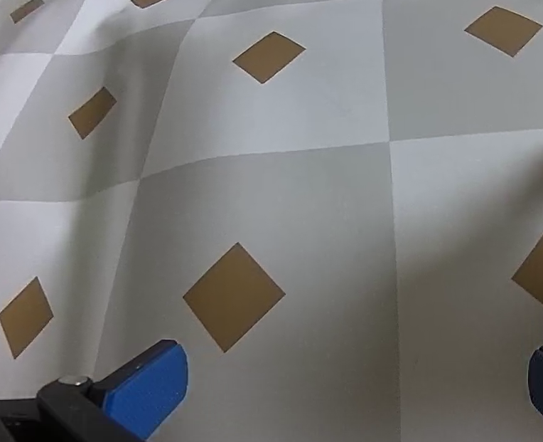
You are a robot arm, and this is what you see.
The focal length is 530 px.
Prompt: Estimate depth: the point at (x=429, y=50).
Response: 33.3 cm, roughly.

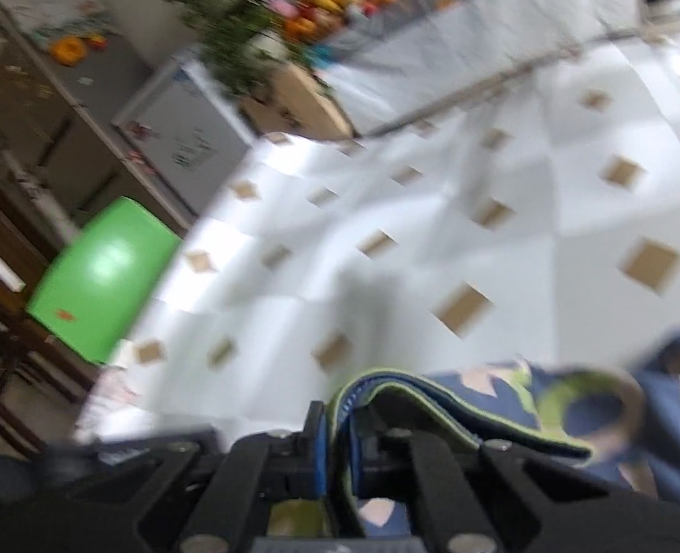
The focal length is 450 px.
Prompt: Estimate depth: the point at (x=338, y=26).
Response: 153.4 cm, roughly.

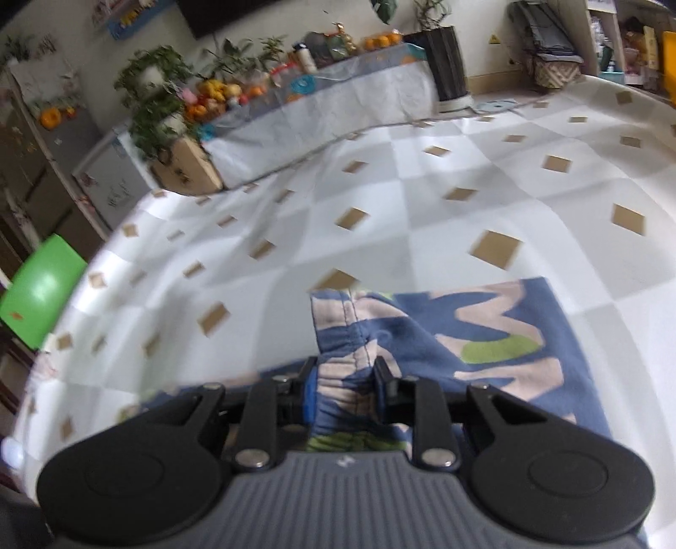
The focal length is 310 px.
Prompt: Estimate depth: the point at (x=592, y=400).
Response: 12.3 cm, roughly.

